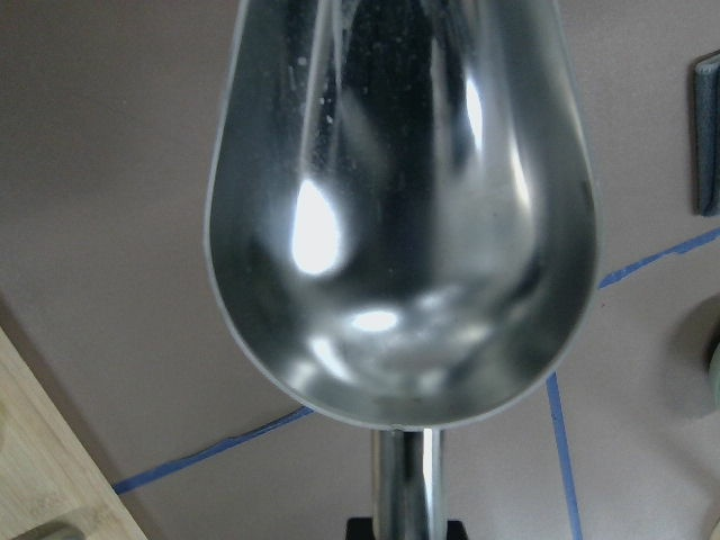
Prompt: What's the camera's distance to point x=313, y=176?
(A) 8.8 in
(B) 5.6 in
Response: (B) 5.6 in

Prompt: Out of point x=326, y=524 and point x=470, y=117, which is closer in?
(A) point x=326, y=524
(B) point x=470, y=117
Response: (B) point x=470, y=117

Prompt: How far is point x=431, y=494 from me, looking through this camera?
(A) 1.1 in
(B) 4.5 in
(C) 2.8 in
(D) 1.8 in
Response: (B) 4.5 in

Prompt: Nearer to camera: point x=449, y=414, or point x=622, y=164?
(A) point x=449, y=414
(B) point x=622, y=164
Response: (A) point x=449, y=414

